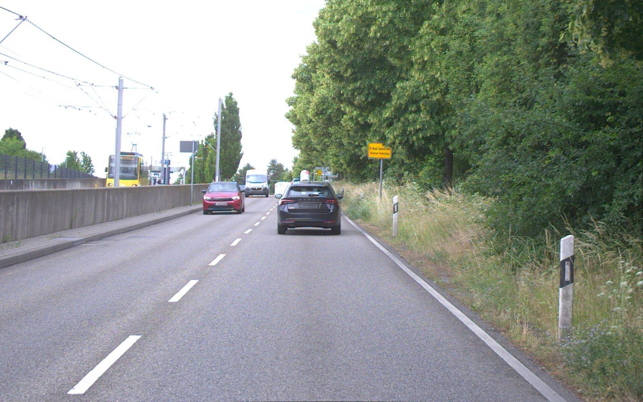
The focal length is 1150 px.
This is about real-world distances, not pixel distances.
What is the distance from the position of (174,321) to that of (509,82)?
7.85 metres

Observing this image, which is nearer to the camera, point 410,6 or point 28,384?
point 28,384

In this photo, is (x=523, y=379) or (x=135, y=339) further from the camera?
(x=135, y=339)

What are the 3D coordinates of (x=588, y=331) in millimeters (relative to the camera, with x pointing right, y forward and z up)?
(2476, 10548, -1227)

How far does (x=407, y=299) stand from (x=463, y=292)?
1.39m

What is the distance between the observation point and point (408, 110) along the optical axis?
34.4 meters

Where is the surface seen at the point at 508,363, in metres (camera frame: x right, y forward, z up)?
(1.63, 9.90, -1.43)

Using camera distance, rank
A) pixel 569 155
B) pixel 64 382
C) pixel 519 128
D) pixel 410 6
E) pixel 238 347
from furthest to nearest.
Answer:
1. pixel 410 6
2. pixel 519 128
3. pixel 569 155
4. pixel 238 347
5. pixel 64 382

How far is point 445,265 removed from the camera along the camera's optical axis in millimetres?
21003

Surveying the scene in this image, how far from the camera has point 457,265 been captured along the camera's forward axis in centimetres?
2098

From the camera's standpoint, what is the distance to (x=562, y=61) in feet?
57.0

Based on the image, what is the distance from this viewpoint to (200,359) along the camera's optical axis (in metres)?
9.81

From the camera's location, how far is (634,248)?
52.1 feet

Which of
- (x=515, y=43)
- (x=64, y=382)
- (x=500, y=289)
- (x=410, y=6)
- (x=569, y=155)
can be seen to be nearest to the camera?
(x=64, y=382)

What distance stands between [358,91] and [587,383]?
27.8 metres

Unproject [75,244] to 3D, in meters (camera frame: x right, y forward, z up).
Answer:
(-5.20, 24.48, -1.00)

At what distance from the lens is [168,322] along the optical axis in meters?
12.3

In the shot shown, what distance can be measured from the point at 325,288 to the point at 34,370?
7.27 m

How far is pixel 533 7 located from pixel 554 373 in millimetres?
9228

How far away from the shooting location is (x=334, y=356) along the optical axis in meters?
10.1

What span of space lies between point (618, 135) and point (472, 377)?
7498mm

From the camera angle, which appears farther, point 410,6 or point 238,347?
point 410,6

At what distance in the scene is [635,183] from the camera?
15.4 metres
